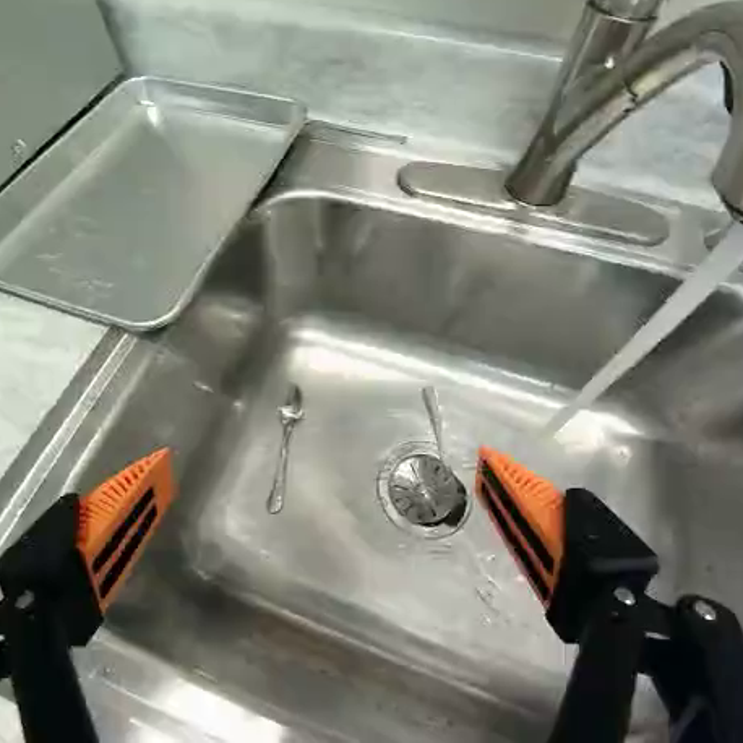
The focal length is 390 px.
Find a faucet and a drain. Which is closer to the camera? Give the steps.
Faucet: at (737, 36), depth ≈ 15.5 cm
Drain: at (424, 498), depth ≈ 47.0 cm
Comparison: 15.5 < 47.0
Closer to the camera: faucet
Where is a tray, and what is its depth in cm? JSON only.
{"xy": [106, 232], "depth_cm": 37.6}
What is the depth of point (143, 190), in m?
0.406
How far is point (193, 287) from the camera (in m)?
0.307
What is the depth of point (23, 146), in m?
0.371
